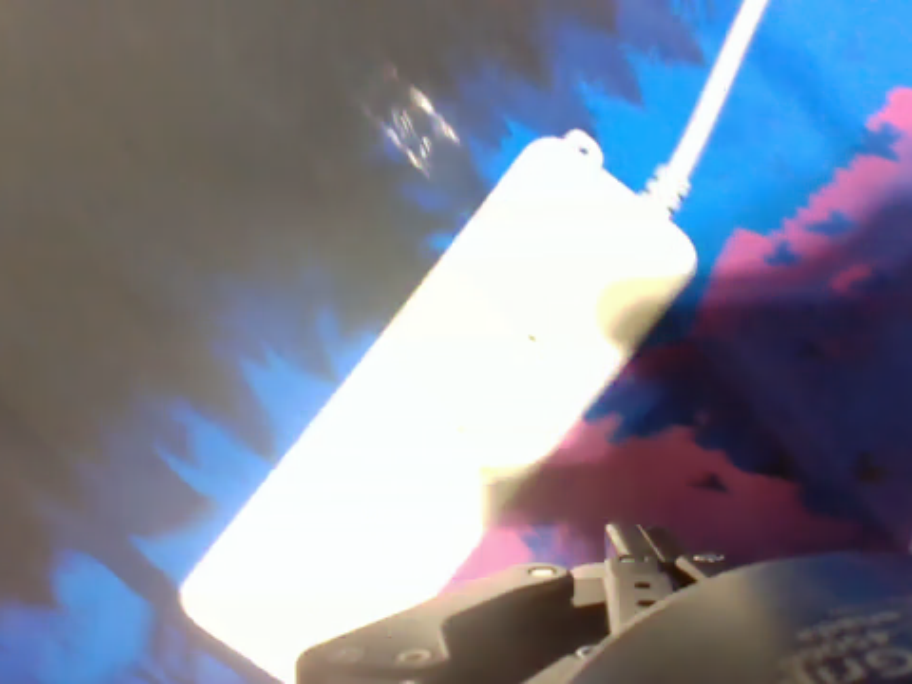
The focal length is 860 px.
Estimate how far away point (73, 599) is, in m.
0.347
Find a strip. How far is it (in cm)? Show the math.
Pixel: (464, 398)
Edge pixels: (364, 357), (515, 476)
Size in pixels = √((515 - 364)² + (476 - 357)²) = 192 px
Actual size ≈ 7.5 cm
Distance = focal length × actual size / size in pixels = 860 × 7.5 / 192 = 33.6 cm
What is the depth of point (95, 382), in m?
0.332
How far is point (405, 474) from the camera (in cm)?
33.8
